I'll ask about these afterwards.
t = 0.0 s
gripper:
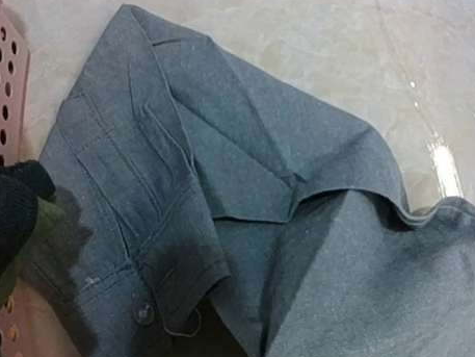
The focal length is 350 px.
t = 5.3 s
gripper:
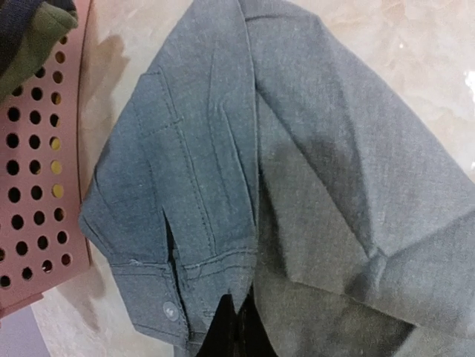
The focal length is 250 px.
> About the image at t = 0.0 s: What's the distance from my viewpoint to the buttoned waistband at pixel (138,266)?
around 0.176 m
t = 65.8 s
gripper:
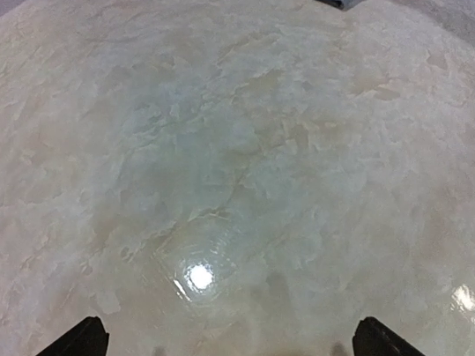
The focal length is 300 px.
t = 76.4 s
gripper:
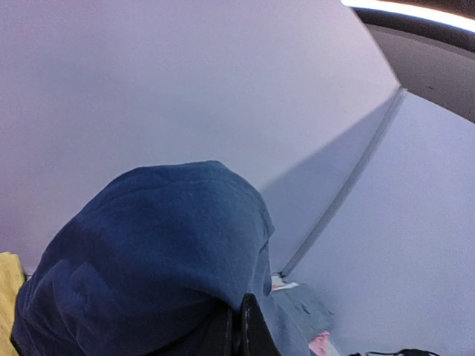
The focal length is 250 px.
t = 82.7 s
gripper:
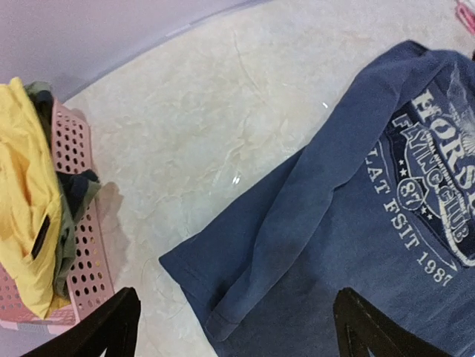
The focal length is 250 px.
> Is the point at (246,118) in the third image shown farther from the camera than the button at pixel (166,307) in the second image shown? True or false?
true
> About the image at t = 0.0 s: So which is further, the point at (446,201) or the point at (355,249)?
the point at (446,201)
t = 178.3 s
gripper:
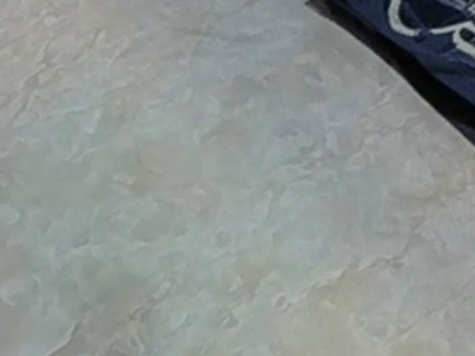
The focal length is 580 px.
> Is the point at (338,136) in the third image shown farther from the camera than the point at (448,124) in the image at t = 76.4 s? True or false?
false
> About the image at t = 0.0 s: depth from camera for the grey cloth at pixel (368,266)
around 0.166 m
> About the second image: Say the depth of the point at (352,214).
around 0.098 m
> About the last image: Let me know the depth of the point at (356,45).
around 0.406 m
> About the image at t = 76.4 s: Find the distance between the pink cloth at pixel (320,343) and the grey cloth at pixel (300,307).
around 0.165 m
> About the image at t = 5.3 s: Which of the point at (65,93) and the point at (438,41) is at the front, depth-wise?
the point at (438,41)
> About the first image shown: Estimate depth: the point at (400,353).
around 0.160 m
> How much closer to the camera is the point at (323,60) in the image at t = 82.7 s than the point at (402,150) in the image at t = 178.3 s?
0.050 m
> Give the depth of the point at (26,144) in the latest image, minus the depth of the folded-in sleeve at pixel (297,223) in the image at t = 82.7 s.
0.134 m
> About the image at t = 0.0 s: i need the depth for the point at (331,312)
around 0.151 m
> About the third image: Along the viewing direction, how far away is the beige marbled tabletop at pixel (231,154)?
around 0.201 m
